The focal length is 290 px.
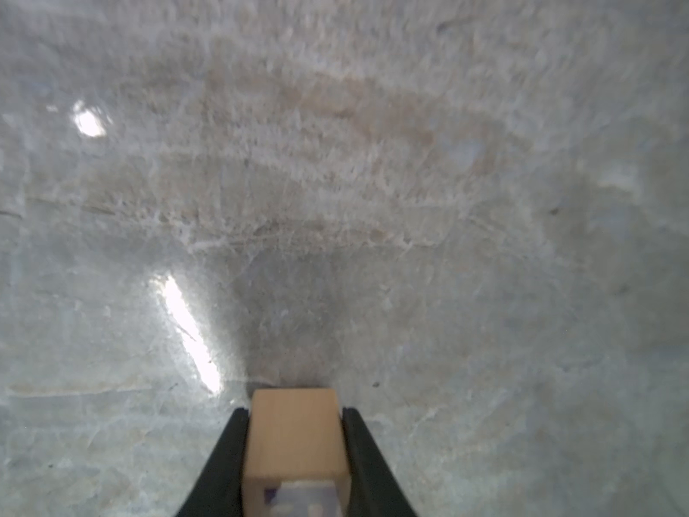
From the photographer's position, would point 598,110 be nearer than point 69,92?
No

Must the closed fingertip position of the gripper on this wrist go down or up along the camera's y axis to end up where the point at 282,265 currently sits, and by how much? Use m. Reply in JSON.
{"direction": "up", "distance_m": 0.049}

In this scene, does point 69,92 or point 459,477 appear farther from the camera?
point 459,477

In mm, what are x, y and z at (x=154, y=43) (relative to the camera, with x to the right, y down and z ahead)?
(-46, -49, 65)

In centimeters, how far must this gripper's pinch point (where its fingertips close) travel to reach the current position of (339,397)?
1.8

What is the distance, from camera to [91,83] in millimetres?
64

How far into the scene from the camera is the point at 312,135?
0.261 ft

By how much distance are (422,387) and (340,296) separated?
4.9 centimetres

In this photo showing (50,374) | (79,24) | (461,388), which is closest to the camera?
(79,24)

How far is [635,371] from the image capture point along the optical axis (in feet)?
0.442

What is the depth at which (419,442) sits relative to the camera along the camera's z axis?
4.86 inches

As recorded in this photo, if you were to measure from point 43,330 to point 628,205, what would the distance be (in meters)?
0.191

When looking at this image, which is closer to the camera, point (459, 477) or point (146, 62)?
point (146, 62)

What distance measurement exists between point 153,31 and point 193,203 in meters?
0.039

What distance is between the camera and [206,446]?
0.103 metres

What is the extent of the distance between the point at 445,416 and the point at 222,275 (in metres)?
0.100

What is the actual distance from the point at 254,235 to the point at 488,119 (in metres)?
0.074

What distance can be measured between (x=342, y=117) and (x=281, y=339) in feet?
0.220

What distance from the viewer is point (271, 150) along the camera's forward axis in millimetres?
78

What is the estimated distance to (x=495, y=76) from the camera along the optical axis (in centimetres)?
8.6

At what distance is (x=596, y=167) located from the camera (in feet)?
0.335

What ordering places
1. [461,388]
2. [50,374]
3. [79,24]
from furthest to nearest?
[461,388] → [50,374] → [79,24]

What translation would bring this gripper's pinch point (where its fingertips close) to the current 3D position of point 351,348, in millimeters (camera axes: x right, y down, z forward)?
(15, -21, 9)

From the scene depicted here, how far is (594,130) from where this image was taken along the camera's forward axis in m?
0.098

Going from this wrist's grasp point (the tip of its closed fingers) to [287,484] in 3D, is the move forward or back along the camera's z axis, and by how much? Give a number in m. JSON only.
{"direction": "back", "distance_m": 0.020}

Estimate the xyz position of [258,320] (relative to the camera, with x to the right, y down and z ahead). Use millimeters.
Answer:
(-29, 19, 92)

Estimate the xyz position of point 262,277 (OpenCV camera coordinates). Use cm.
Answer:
(-2.6, 0.6, 8.8)
